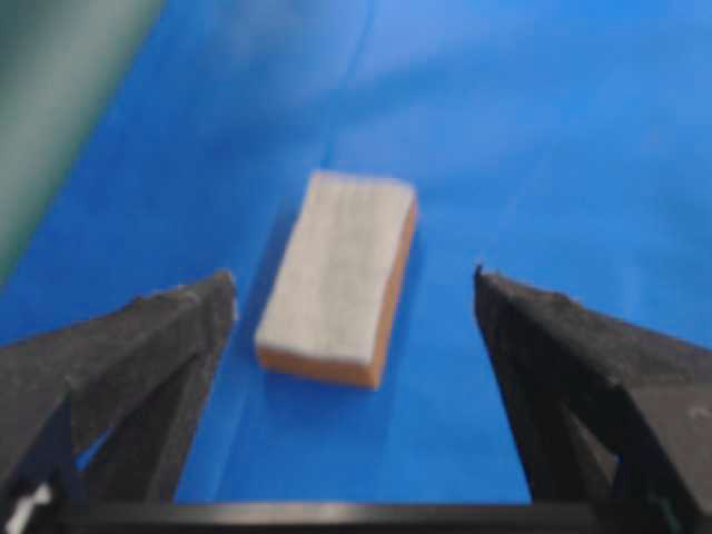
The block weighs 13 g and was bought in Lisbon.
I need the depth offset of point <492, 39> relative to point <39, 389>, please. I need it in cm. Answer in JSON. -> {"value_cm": 35.9}
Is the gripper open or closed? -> Open
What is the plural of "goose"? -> Geese
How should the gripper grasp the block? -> By its two long sides
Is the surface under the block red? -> No, it's blue
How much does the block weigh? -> The block weighs 13 g.
